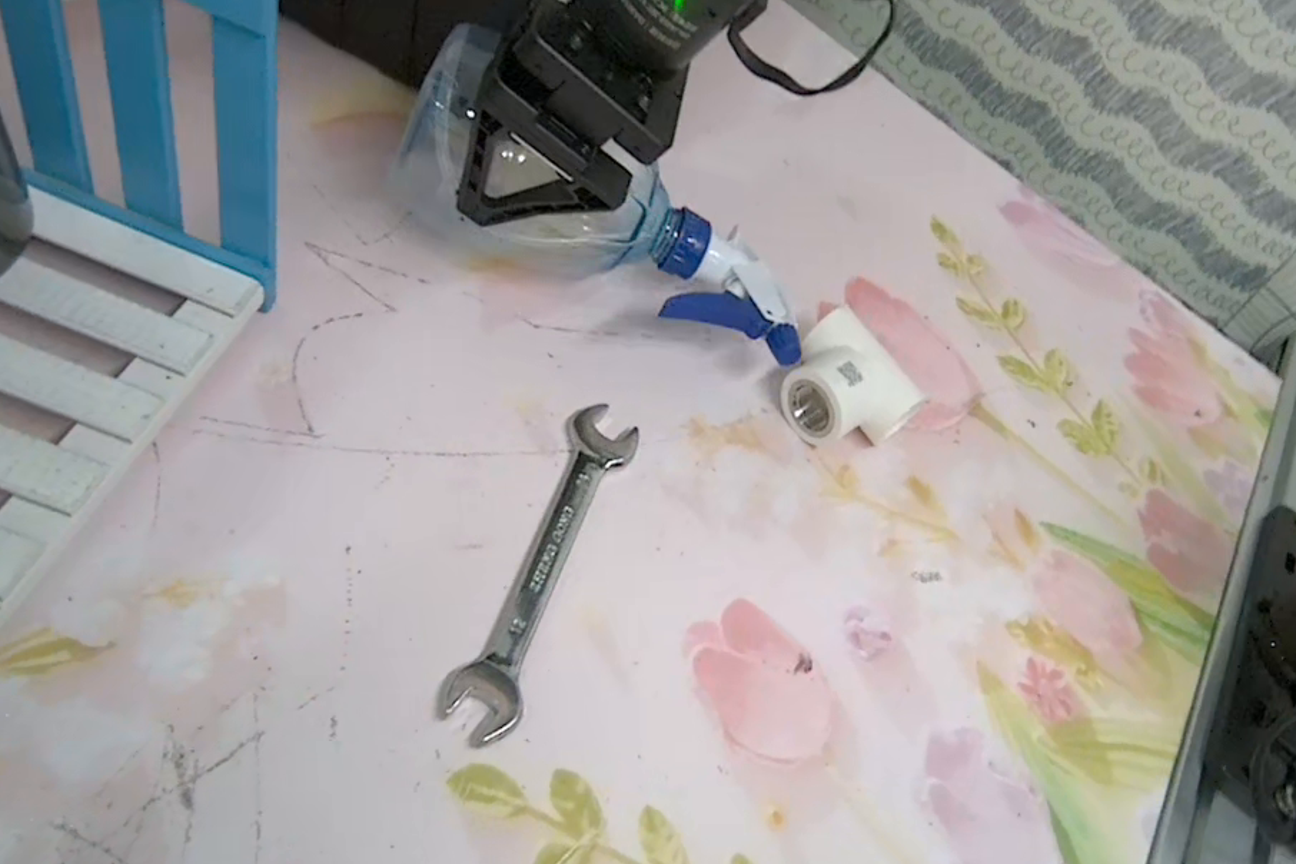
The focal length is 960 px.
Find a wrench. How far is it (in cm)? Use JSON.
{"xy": [604, 454], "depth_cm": 41.7}
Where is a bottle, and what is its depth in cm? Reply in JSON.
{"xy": [680, 233], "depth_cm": 45.5}
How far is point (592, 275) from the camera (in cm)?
48.6
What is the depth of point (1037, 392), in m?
0.567
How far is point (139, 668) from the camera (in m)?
0.307
